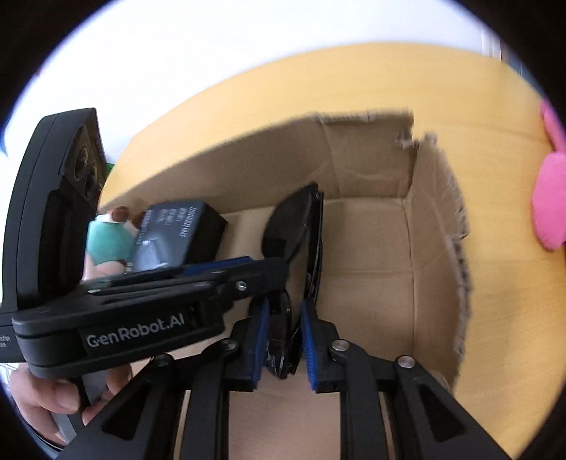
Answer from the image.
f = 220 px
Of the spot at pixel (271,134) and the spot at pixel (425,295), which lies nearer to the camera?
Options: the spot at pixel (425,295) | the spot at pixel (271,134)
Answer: the spot at pixel (425,295)
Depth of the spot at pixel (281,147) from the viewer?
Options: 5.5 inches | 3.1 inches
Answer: 5.5 inches
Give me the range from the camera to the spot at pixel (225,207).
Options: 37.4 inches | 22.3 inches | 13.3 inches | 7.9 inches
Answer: 7.9 inches
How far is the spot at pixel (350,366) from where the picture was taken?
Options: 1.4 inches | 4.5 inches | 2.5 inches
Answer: 2.5 inches
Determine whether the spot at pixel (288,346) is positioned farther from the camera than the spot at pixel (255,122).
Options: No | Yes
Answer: No
